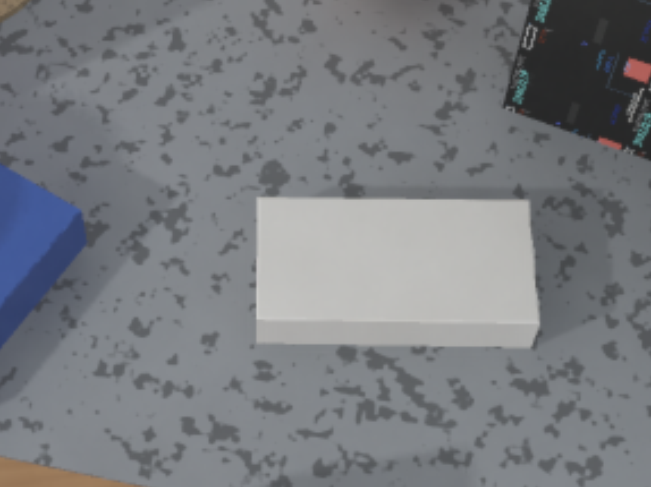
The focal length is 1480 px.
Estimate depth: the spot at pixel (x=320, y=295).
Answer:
56.6 centimeters.
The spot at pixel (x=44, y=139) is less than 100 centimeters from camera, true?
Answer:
Yep.
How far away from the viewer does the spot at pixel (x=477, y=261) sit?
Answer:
57.8 centimeters.
